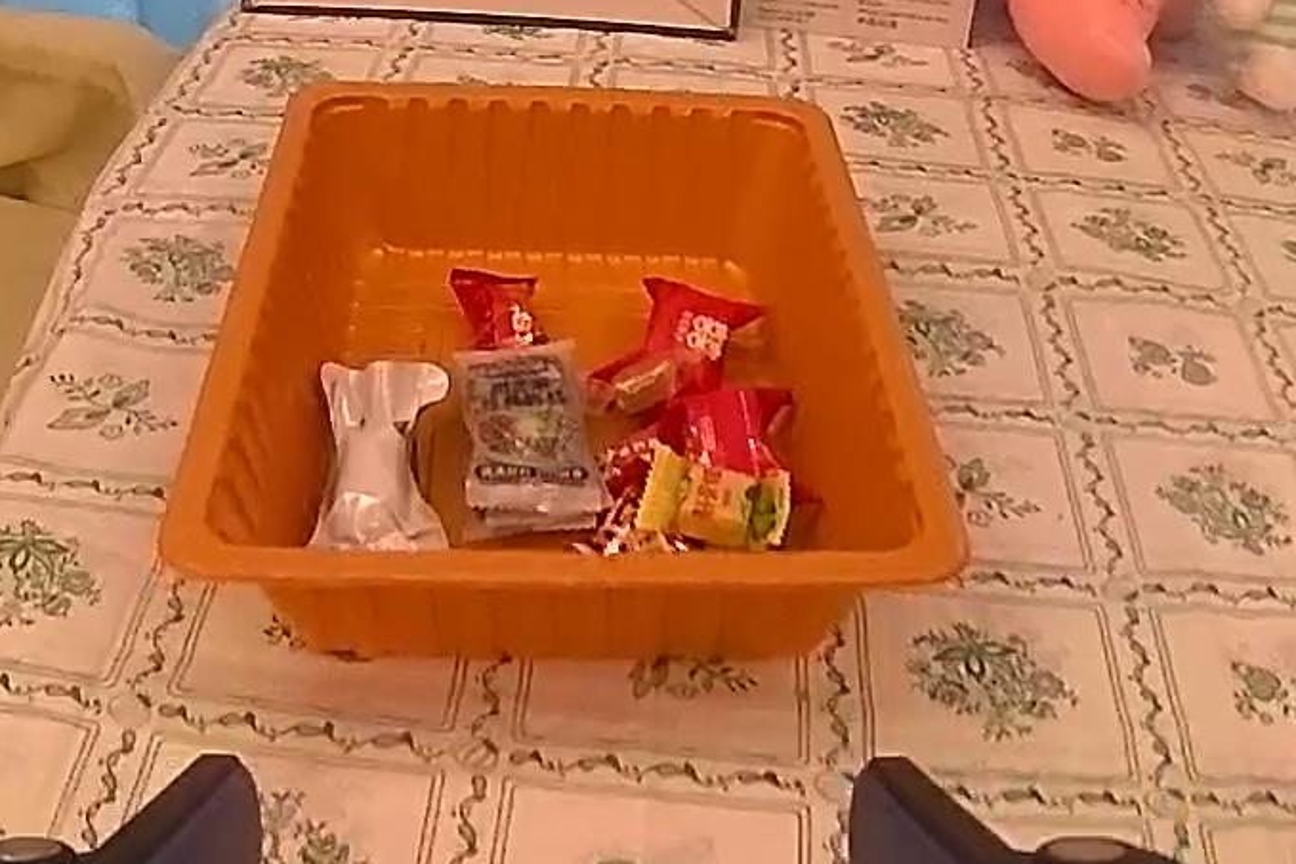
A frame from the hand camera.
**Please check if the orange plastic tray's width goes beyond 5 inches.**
Yes

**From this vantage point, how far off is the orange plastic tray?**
The camera is 17.0 inches from the orange plastic tray.

